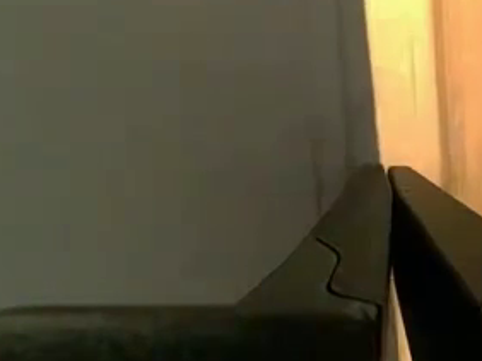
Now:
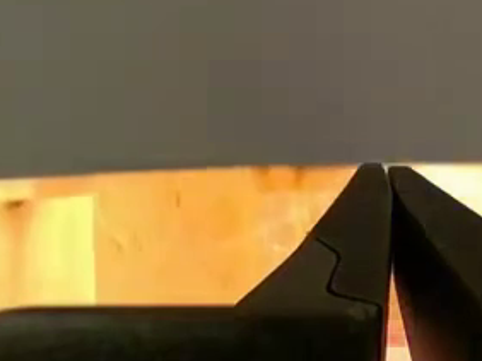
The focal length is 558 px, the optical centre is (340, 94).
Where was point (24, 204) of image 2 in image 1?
out of view
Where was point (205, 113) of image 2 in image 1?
out of view
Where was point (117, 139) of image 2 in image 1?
out of view
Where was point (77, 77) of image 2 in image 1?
out of view
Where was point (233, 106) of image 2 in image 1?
out of view
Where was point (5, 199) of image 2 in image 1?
out of view
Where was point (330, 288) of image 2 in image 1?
on the gripper
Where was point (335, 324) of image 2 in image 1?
on the gripper
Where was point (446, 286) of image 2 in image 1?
on the gripper
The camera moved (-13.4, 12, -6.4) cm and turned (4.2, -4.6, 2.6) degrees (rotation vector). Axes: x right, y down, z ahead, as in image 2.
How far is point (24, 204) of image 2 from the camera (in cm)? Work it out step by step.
Match in image 1: out of view, so can't triangulate
Estimated depth ≈ 15.1 cm
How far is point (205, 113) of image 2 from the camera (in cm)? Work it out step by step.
Match in image 1: out of view, so can't triangulate
Estimated depth ≈ 15.6 cm
